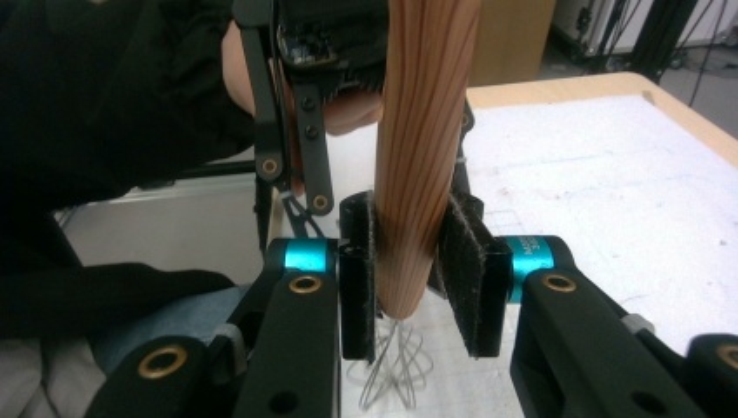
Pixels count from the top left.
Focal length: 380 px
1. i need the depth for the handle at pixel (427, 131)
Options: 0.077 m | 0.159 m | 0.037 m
0.077 m
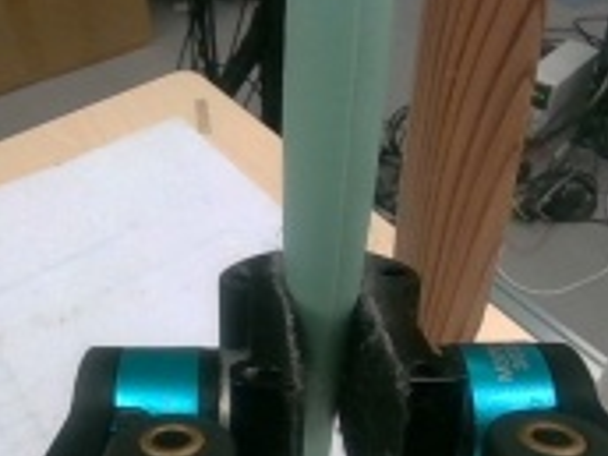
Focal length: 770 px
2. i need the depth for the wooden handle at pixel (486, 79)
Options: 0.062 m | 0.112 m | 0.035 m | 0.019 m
0.112 m
